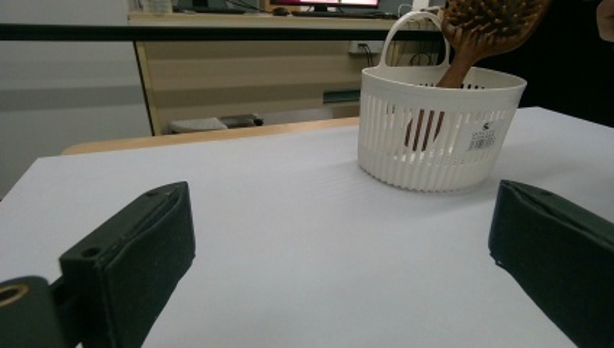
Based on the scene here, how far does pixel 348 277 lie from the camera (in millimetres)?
205

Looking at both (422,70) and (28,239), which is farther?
(422,70)

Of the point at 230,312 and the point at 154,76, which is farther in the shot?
the point at 154,76

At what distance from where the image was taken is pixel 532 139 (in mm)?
448

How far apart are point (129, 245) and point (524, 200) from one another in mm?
94

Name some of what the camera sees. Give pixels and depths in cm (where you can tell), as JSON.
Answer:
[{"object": "basket", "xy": [435, 137], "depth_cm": 27.3}, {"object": "brush", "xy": [478, 28], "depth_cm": 29.7}, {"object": "loop handle", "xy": [404, 28]}]

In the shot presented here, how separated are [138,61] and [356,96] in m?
1.013

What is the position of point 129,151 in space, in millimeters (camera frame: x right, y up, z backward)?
(-208, 27, -367)

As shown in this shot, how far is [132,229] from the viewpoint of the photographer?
64 millimetres

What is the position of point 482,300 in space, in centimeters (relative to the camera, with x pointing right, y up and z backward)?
(10.7, -7.7, -19.1)

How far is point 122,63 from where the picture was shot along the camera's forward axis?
1.165 metres

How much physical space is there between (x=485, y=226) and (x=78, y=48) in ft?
4.449

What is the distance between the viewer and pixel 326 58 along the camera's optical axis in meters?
1.495

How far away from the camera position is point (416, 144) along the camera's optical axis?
0.282 m

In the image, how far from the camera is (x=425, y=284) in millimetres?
201

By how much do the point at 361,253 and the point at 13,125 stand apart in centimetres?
141.6

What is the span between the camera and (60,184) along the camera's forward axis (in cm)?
29.6

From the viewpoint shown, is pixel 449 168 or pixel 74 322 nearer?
pixel 74 322
